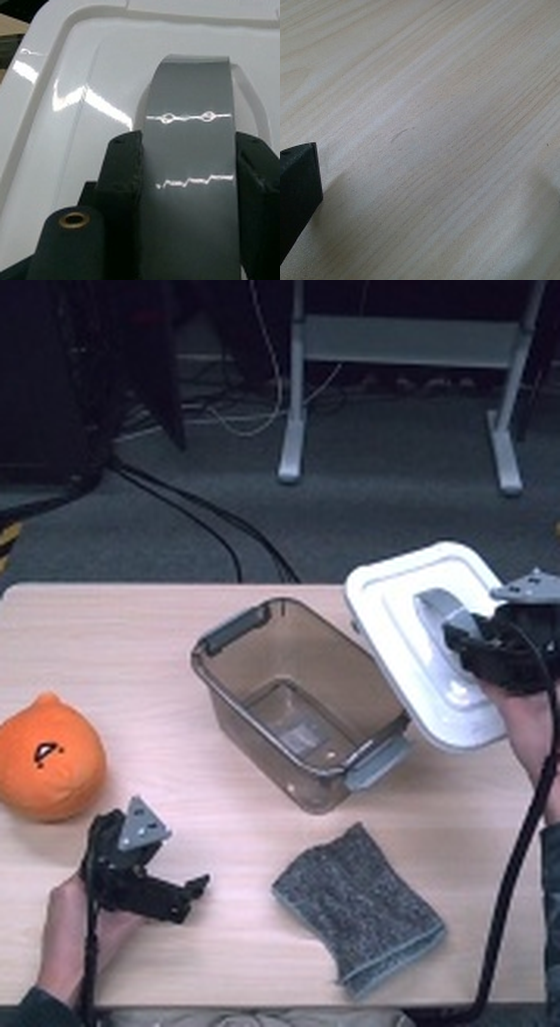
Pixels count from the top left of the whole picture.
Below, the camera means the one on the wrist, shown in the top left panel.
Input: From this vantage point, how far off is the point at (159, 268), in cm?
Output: Around 9 centimeters.
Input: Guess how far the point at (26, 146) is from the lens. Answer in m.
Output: Around 0.16 meters.
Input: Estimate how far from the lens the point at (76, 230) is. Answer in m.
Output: Around 0.07 meters.
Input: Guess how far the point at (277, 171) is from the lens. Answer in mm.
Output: Around 82 millimeters.
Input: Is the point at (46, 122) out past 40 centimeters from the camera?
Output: No.
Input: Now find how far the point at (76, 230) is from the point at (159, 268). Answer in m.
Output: Around 0.03 meters.
